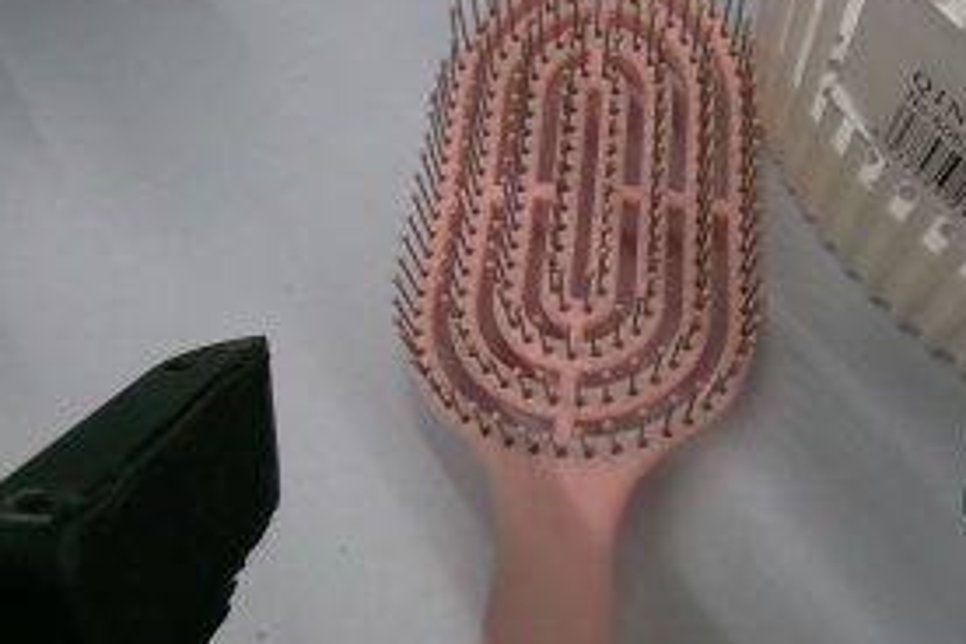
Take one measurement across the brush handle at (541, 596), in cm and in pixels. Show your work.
True size ≈ 2.0 cm
Edge pixels: (491, 592), (613, 603)
Apparent size = sqrt((613 - 491)^2 + (603 - 592)^2) = 122 px
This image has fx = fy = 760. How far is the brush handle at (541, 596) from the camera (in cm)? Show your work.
Distance from the camera = focal length * true size / apparent size = 760 * 2.0 / 122 = 12.5 cm
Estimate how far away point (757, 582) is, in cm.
14.1
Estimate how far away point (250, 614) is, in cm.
14.6
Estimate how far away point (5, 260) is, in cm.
18.2
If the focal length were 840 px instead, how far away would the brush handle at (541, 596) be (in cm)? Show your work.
Distance from the camera = focal length * true size / apparent size = 840 * 2.0 / 122 = 13.8 cm
